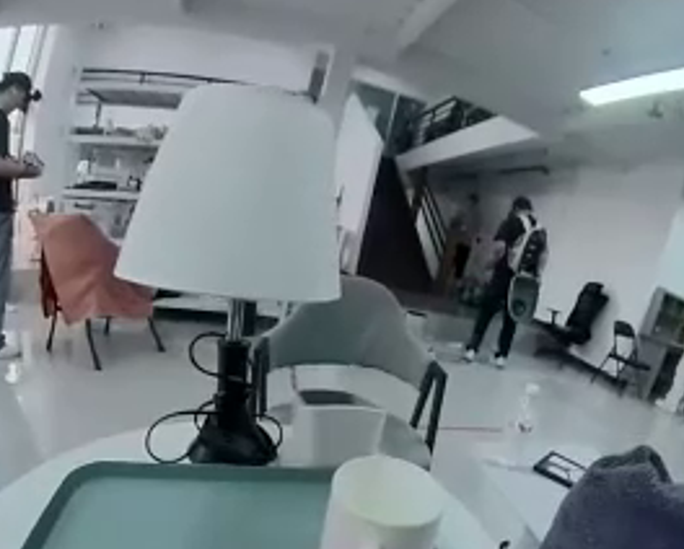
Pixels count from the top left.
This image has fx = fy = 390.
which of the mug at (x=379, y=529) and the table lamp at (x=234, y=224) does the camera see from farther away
The table lamp
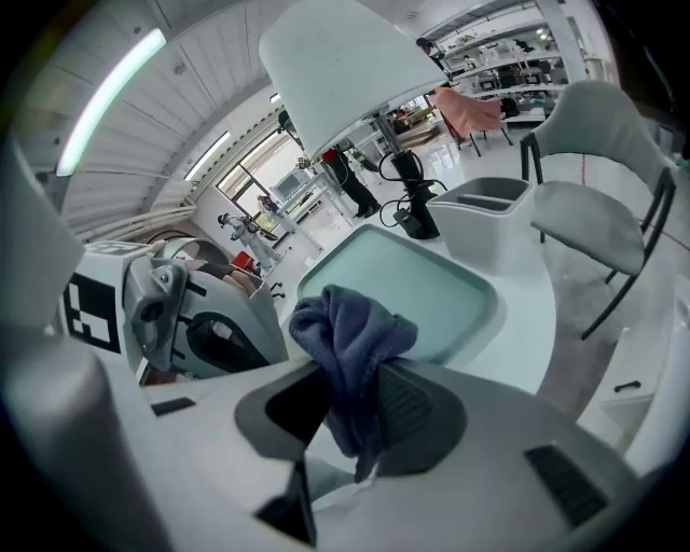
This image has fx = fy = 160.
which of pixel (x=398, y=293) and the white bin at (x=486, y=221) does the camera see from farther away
Pixel (x=398, y=293)
